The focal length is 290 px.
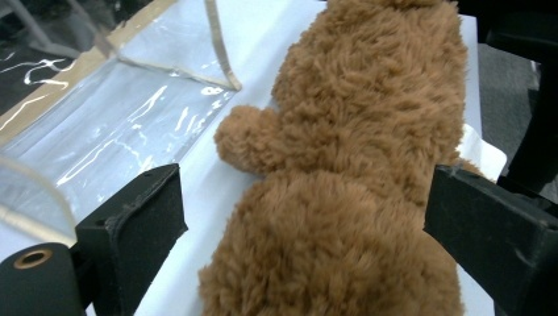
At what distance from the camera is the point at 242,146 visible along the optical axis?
0.627 feet

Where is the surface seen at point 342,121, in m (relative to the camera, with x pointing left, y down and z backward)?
(-0.033, -0.019, -0.148)

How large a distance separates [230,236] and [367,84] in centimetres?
10.9

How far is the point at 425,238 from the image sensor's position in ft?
0.43

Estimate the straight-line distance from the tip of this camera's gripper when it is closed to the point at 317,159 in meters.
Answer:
0.04

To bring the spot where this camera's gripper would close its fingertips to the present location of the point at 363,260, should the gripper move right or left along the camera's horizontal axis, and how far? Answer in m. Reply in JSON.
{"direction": "right", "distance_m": 0.025}

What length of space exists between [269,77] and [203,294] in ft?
0.94

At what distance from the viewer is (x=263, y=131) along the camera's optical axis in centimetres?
18.1

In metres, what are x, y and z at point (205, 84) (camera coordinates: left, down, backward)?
(0.096, -0.096, -0.375)

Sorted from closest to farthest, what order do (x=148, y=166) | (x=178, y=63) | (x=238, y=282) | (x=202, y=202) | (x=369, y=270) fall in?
(x=369, y=270)
(x=238, y=282)
(x=202, y=202)
(x=148, y=166)
(x=178, y=63)

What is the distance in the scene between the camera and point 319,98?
157mm

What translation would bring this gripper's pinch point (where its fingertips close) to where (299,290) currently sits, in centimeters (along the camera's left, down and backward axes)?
(0.1, 4.7, -0.3)

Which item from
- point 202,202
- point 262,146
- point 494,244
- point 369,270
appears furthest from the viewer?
point 202,202

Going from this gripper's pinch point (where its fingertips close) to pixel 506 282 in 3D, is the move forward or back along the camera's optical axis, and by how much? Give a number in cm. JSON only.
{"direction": "back", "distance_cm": 5.3}

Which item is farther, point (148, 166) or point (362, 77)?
point (148, 166)

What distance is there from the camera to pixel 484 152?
0.24 m

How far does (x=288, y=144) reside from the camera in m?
0.16

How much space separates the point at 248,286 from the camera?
5.13 inches

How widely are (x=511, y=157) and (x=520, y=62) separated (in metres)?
0.63

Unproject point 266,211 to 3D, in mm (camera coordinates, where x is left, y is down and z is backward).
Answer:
(6, 27, -143)

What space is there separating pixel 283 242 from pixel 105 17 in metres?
0.44

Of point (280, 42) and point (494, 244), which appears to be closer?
point (494, 244)

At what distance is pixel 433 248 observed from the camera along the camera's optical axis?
5.11 inches

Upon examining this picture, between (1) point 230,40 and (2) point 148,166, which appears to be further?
(1) point 230,40

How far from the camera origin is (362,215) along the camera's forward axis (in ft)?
0.41

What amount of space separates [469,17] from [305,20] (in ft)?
0.82

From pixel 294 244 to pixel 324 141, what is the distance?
0.176ft
